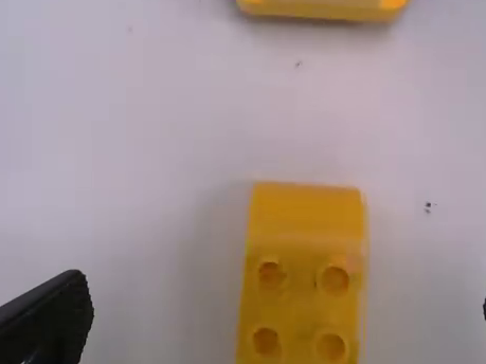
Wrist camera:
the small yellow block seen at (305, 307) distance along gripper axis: 0.5cm
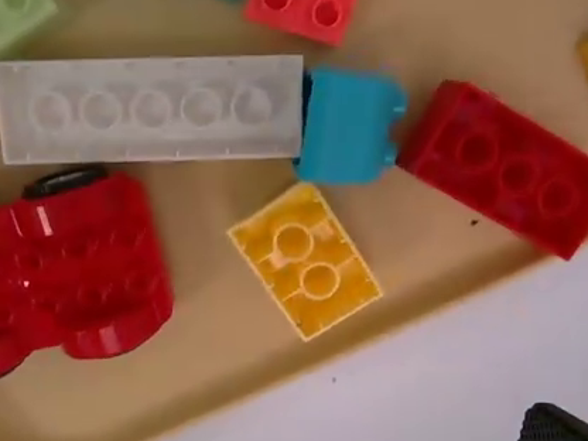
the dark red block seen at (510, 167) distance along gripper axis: 9.9cm
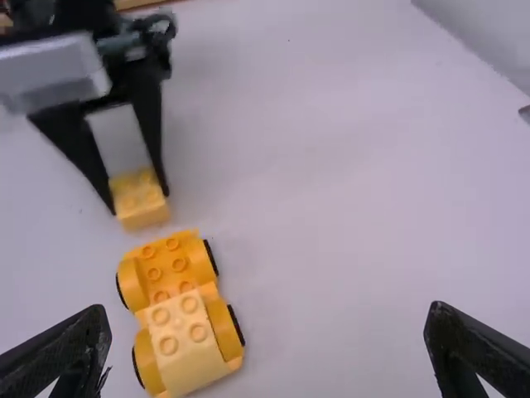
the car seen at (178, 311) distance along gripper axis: 6.4cm
